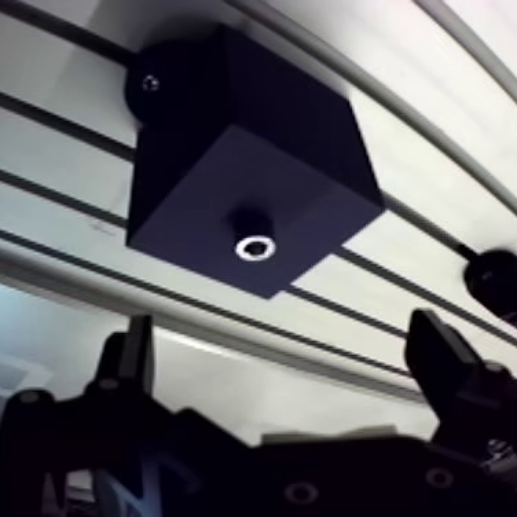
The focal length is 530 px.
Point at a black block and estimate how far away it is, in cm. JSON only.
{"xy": [242, 150], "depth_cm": 17.2}
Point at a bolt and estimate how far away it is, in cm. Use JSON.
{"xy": [256, 248], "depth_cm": 20.3}
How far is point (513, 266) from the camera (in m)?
0.325
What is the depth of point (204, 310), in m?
0.385
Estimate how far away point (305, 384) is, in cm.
47.0
